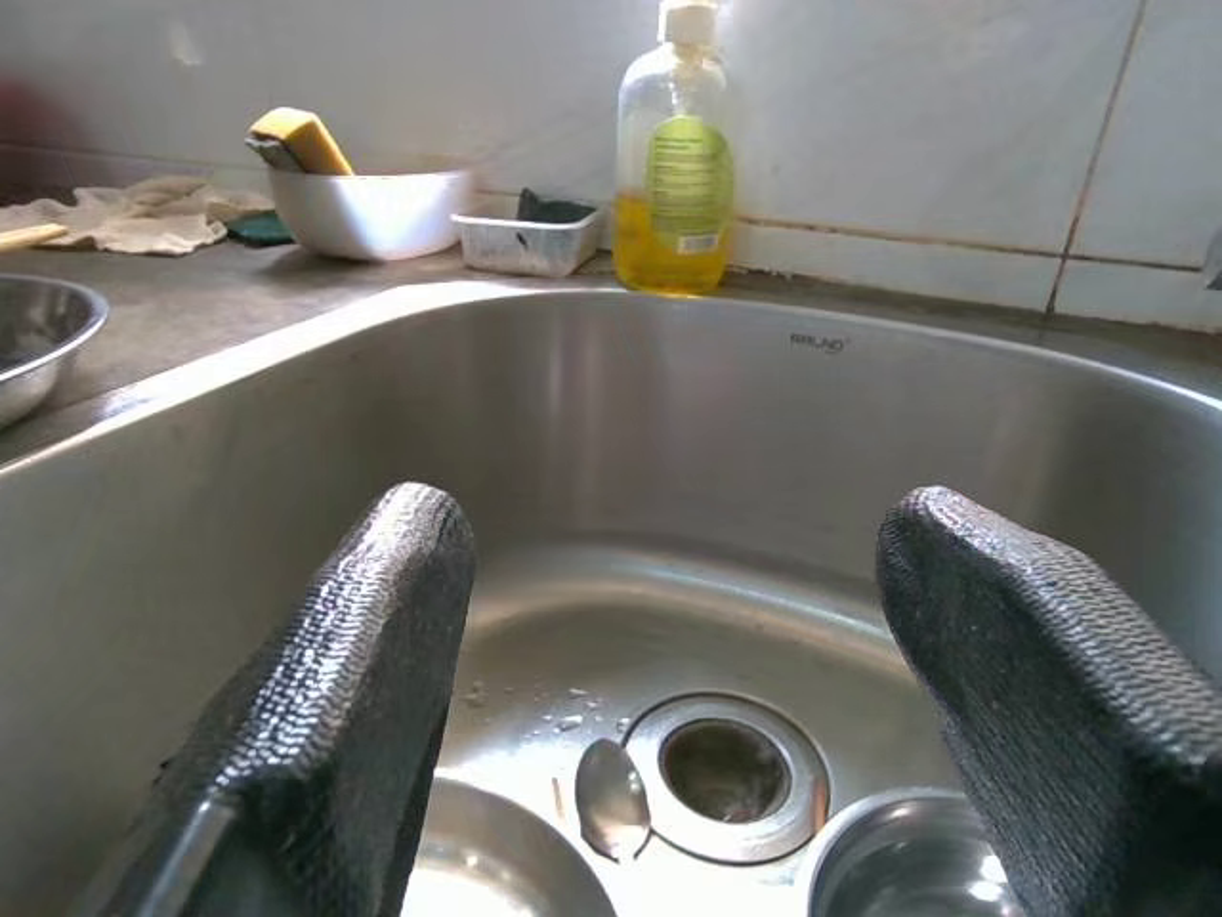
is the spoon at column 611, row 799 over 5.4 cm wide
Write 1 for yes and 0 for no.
0
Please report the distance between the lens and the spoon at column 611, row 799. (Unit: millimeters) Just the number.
381
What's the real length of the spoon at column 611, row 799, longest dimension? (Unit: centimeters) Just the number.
6.3
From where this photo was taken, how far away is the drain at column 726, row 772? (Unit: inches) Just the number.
15.9
